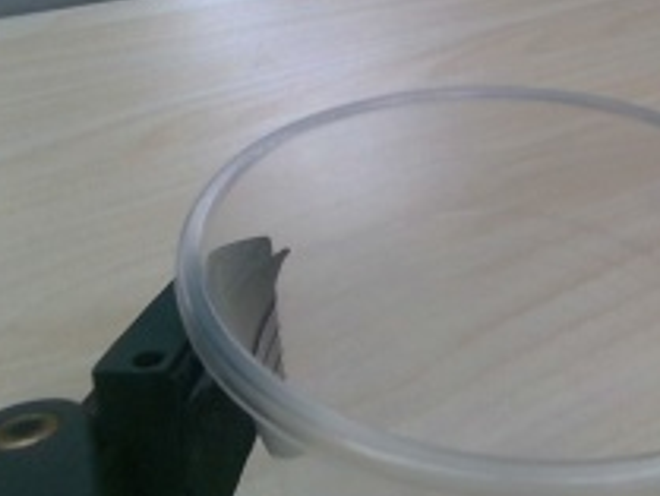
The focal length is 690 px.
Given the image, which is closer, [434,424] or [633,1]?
[434,424]

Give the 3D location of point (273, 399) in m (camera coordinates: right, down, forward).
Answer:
(-0.005, 0.014, 0.065)

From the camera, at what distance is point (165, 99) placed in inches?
10.47

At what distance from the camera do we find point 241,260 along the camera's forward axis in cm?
9.3

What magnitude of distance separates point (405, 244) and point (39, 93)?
0.197m

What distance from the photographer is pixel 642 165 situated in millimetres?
104

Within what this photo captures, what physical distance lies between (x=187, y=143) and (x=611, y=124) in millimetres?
170

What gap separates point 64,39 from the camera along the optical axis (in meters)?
0.300

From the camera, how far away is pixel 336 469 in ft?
0.211

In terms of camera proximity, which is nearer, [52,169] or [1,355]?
[1,355]

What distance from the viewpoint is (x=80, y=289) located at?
20.0 cm

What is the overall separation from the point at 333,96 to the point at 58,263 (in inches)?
4.60

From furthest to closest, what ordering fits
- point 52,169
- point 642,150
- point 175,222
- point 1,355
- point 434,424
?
point 52,169 > point 175,222 > point 1,355 > point 434,424 > point 642,150

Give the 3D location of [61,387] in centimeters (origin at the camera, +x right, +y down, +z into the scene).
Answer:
(-6.4, 3.4, 17.7)

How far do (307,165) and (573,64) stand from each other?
0.223 m

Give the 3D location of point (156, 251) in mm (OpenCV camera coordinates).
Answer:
(-50, 1, 210)

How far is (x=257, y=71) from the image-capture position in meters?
0.280

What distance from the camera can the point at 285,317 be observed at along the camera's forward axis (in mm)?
110

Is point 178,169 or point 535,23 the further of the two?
point 535,23

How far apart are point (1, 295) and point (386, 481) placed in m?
0.167

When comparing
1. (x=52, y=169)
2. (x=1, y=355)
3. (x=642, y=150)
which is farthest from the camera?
(x=52, y=169)

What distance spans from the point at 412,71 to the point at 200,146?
9.3 cm

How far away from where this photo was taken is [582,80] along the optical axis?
27.3 centimetres
